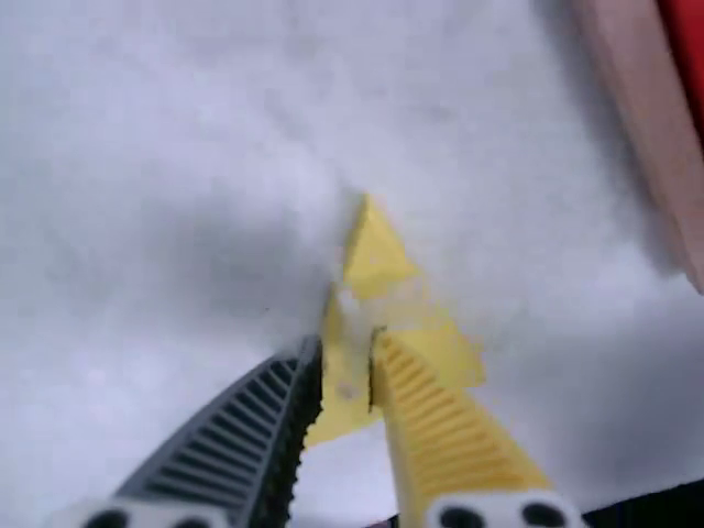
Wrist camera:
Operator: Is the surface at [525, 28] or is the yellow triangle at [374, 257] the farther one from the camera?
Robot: yellow triangle at [374, 257]
